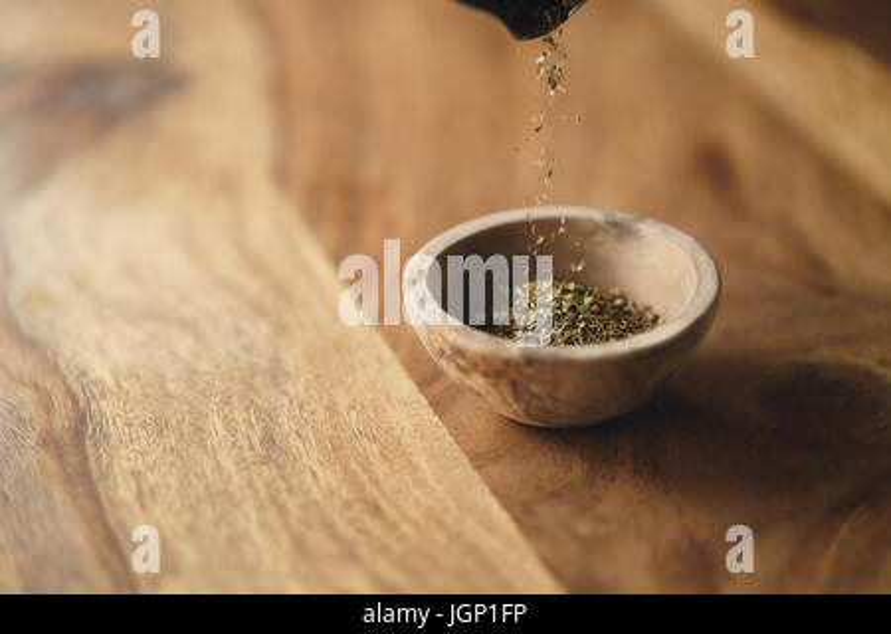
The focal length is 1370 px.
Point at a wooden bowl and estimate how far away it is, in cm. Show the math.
Pixel: (583, 365)
Opposite edges: (416, 325), (717, 302)
Size in pixels = √((717 − 416)² + (325 − 302)²) = 302 px
Actual size ≈ 8.1 cm
Depth = focal length × actual size / size in pixels = 1370 × 8.1 / 302 = 36.7 cm
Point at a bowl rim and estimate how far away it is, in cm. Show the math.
Pixel: (557, 353)
Opposite edges: (406, 290), (719, 286)
Size in pixels = √((719 − 406)² + (290 − 286)²) = 313 px
Actual size ≈ 8.6 cm
Depth = focal length × actual size / size in pixels = 1370 × 8.6 / 313 = 37.6 cm
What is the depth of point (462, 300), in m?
0.407
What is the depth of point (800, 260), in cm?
46.7
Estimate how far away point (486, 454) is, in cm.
38.4
